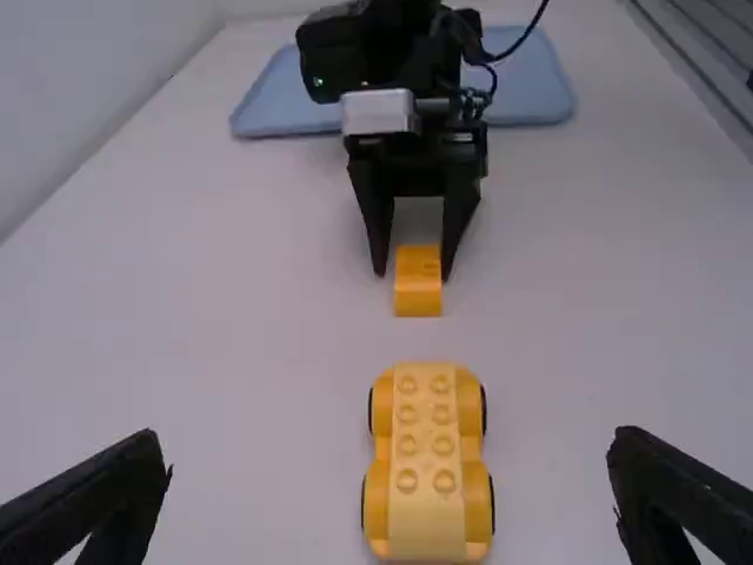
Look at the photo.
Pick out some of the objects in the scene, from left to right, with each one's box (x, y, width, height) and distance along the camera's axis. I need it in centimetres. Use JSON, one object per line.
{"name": "blue tray", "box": [229, 26, 346, 112], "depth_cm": 51.9}
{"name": "yellow toy car", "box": [361, 363, 134, 200], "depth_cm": 19.2}

